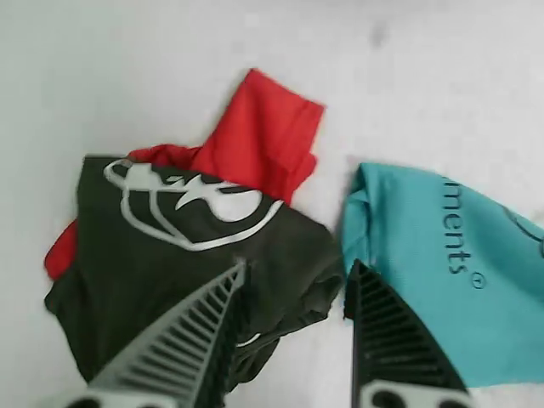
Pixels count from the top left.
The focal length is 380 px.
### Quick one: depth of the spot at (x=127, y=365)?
Roughly 8.4 centimeters from the viewpoint.

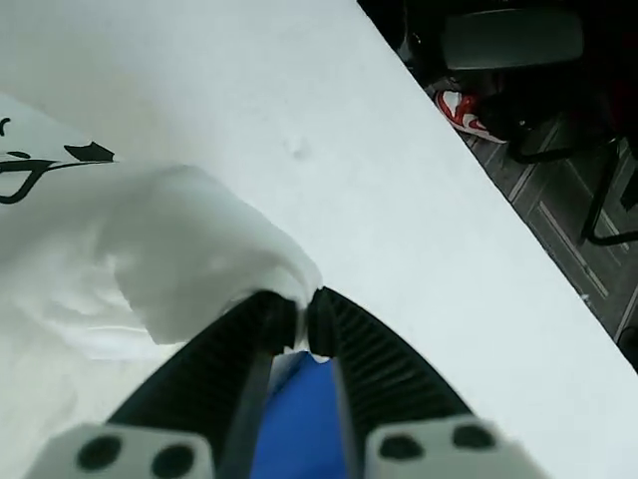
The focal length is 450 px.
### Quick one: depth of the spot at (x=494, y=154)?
Roughly 143.2 centimeters from the viewpoint.

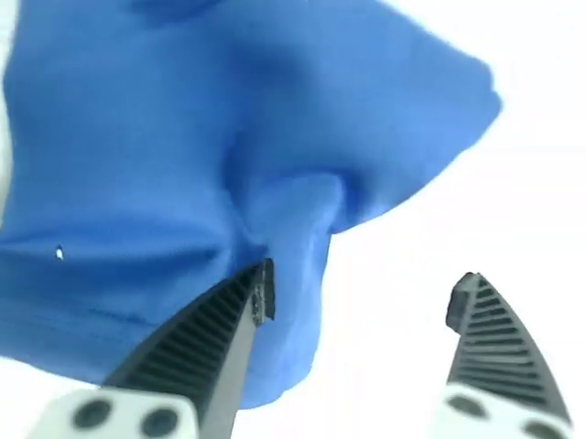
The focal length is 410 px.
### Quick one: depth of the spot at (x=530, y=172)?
Roughly 16.8 centimeters from the viewpoint.

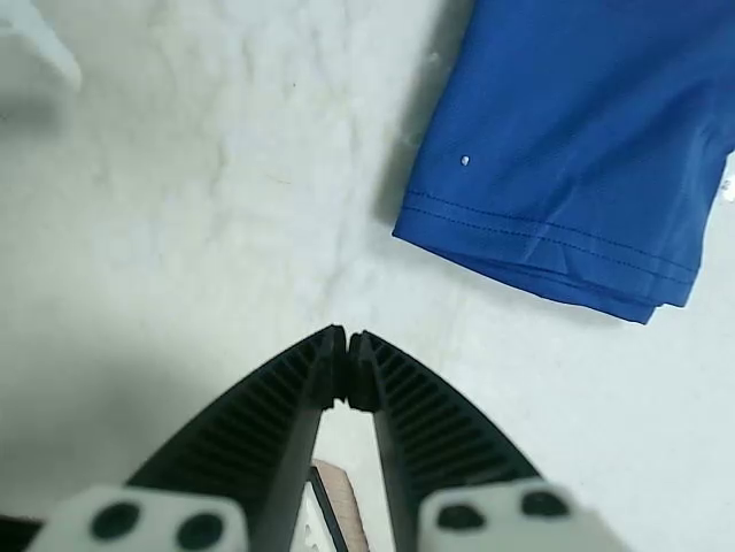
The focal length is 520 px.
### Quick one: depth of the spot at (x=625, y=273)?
Roughly 22.2 centimeters from the viewpoint.

